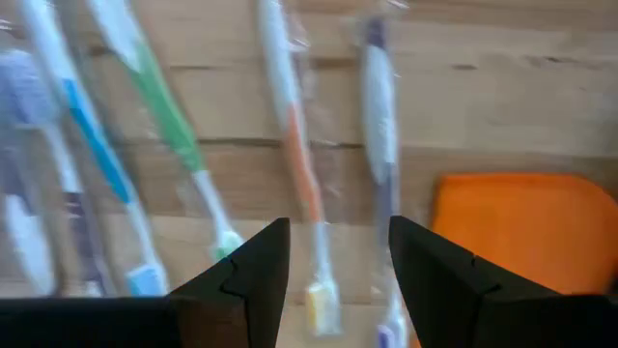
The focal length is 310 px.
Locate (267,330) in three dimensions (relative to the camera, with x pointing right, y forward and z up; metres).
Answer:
(-0.011, 0.075, -0.038)

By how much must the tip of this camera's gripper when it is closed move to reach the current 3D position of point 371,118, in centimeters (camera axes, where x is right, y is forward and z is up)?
(1.5, 3.3, 4.3)

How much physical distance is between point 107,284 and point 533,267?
231mm

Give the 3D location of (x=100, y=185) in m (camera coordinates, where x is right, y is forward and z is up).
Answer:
(-0.108, 0.156, -0.006)

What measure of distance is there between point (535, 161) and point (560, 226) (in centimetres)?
3.7

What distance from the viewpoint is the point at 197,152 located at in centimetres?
14.9

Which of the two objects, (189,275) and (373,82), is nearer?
(373,82)

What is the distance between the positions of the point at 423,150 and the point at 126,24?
0.465 ft

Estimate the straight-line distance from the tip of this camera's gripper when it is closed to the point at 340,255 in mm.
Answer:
62

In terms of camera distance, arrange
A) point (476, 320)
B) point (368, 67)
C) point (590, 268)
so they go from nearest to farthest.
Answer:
1. point (476, 320)
2. point (368, 67)
3. point (590, 268)

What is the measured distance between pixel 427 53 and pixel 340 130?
0.049 meters

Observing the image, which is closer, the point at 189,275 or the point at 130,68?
the point at 130,68

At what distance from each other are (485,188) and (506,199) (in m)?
0.012

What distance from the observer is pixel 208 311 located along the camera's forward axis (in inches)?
1.66

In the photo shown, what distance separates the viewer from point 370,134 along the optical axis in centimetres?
14.5

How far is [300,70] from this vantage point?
0.136m

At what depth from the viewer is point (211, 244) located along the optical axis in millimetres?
165

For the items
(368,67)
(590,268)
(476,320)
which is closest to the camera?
(476,320)

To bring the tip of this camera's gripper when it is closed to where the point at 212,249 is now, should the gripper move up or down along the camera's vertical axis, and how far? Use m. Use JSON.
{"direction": "down", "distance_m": 0.022}

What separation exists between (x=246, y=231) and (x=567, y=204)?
15.9 centimetres

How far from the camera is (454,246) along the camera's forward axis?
0.264 feet

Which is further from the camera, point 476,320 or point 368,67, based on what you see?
point 368,67

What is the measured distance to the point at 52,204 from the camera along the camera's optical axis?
16.0 cm

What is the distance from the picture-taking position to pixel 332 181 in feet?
0.500

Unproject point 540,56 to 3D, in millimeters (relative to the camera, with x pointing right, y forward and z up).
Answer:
(96, 132, 50)

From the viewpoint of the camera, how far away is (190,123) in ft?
0.475

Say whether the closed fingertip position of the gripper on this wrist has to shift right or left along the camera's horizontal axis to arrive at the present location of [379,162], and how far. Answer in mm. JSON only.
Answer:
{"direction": "right", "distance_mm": 20}
